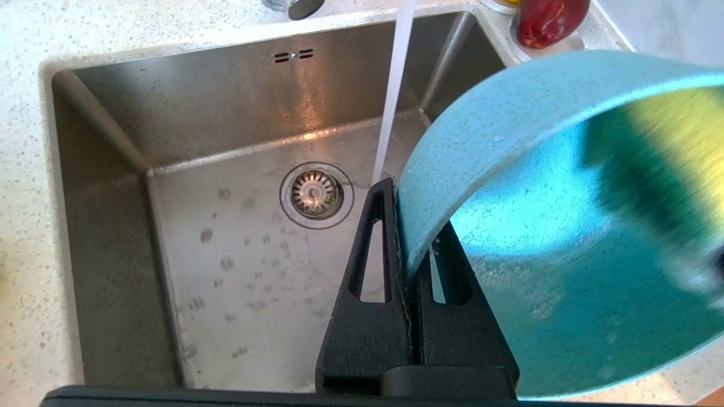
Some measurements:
For this image, determine the depth of the red fruit at pixel (548, 20).
a) 259 mm
b) 672 mm
c) 417 mm
d) 1083 mm
c)
Please tell me the depth of point (63, 200) as seen from the camera.
a) 652 mm
b) 156 mm
c) 319 mm
d) 1333 mm
c)
Please compute the straight-line distance between point (323, 191) and the red fruit at pixel (548, 20).
a) 391 mm
b) 758 mm
a)
What's the distance to point (258, 378) from the camera position?
a) 1600 mm
b) 881 mm
c) 267 mm
d) 485 mm
d)
Estimate how far from the lens point (323, 191) is.
a) 944 mm
b) 2187 mm
c) 1437 mm
d) 620 mm
d)
